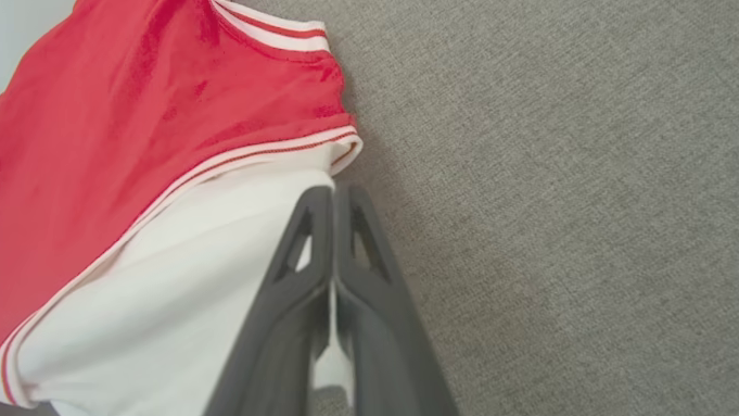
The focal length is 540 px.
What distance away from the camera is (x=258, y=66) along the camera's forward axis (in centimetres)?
26.6

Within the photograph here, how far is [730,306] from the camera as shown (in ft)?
0.497

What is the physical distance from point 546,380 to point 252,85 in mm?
186

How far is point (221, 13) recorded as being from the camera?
0.936 feet

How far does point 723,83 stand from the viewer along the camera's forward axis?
0.555 feet

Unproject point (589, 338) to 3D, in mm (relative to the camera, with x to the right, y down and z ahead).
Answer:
(68, 40, 166)

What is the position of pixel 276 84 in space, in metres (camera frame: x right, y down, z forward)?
(-0.044, -0.060, 0.252)

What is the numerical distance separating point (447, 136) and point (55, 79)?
0.961 ft

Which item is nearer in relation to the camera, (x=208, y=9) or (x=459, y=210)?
(x=459, y=210)

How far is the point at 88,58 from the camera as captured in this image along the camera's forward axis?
340 millimetres

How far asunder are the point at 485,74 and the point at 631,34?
5.3cm

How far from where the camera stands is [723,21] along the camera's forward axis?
0.176 m

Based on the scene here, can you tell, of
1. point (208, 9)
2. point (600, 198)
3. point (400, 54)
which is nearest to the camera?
point (600, 198)

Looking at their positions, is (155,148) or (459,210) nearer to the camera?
(459,210)

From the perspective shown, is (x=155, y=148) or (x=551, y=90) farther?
(x=155, y=148)

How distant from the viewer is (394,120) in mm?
221

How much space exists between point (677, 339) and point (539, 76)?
102 millimetres

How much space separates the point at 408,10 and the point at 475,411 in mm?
170

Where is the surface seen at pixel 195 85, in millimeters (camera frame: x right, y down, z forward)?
(-91, -65, 273)

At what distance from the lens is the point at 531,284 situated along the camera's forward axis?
178 mm

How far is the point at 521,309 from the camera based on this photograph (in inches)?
6.97

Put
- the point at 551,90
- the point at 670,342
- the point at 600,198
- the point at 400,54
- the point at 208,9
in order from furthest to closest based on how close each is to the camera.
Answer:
1. the point at 208,9
2. the point at 400,54
3. the point at 551,90
4. the point at 600,198
5. the point at 670,342

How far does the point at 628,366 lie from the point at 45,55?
40.1 cm
